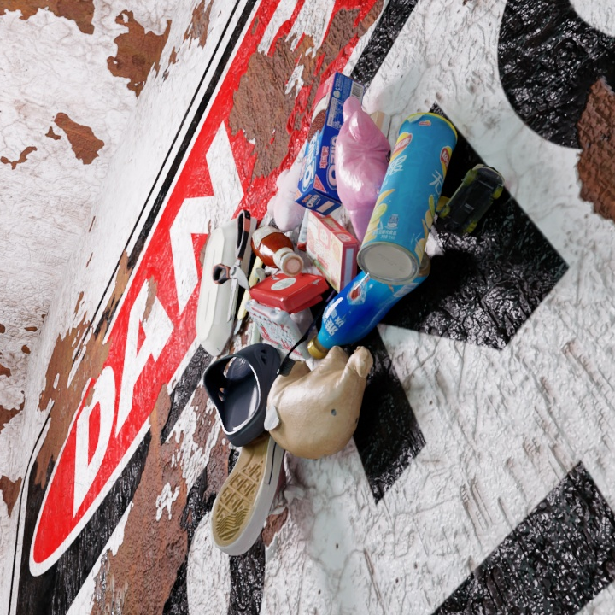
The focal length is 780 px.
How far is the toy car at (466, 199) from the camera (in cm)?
86.2
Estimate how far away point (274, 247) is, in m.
1.221
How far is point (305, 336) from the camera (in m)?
1.058
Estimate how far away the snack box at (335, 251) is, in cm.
112.2
